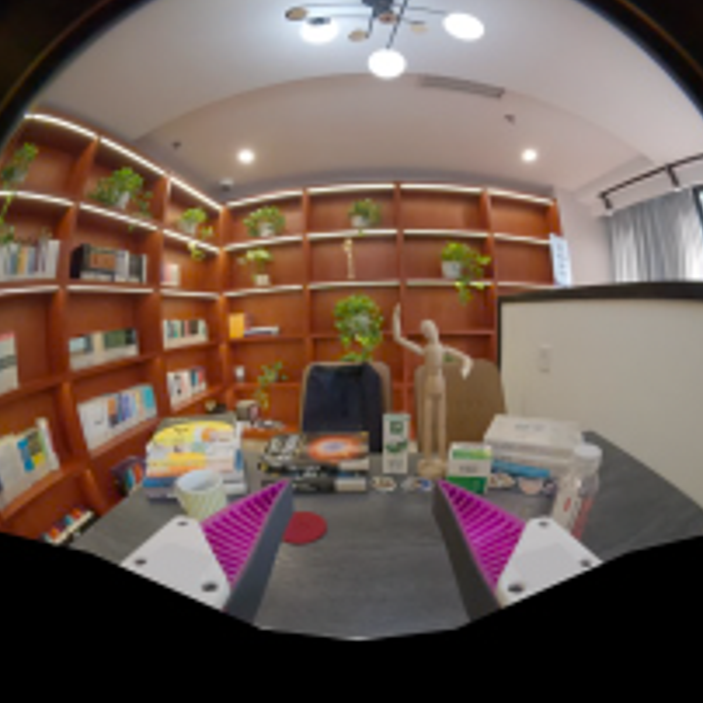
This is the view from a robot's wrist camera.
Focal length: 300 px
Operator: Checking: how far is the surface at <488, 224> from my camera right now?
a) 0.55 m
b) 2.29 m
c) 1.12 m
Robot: b) 2.29 m
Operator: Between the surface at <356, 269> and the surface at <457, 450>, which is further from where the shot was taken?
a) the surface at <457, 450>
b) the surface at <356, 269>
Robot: b) the surface at <356, 269>
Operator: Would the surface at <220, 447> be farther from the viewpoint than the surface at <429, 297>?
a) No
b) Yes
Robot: a) No
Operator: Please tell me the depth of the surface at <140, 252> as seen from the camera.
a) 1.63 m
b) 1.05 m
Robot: a) 1.63 m
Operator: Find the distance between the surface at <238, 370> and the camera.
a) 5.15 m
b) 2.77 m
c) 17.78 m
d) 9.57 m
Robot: b) 2.77 m
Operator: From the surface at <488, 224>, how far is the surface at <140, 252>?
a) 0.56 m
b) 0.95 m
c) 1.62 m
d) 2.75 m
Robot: d) 2.75 m
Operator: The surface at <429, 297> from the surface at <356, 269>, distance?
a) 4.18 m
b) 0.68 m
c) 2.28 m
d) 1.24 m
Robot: b) 0.68 m
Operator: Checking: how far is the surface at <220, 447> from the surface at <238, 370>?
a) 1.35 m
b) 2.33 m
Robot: b) 2.33 m
